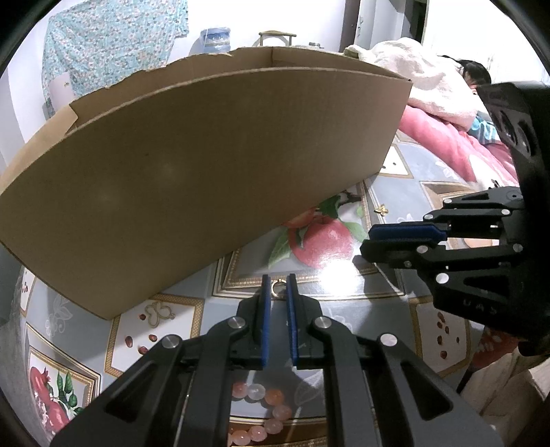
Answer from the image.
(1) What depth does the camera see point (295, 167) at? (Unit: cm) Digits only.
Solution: 11.7
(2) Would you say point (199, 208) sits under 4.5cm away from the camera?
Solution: no
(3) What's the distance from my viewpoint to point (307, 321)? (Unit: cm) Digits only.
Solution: 8.2
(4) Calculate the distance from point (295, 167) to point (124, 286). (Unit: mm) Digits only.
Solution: 122
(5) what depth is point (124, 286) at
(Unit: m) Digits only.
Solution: 0.096
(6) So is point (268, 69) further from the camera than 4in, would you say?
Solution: no
